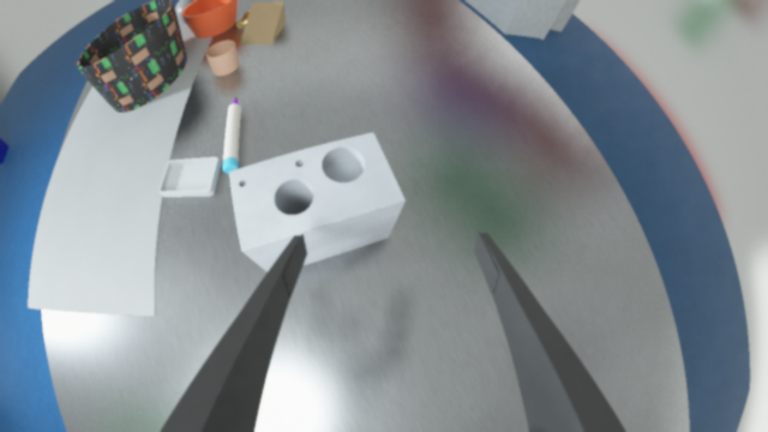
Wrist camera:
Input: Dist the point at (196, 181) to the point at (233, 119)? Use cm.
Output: 8 cm.
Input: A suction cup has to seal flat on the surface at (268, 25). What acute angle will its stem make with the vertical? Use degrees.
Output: 32 deg.
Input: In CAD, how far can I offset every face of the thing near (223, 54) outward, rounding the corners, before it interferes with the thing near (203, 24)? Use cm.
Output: 9 cm.
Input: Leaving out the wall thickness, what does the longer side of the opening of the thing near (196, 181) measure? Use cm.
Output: 6 cm.
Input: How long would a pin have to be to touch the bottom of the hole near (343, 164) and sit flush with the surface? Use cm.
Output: 2 cm.
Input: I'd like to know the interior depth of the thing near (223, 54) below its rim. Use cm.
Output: 3 cm.
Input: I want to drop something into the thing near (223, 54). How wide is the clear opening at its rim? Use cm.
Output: 4 cm.
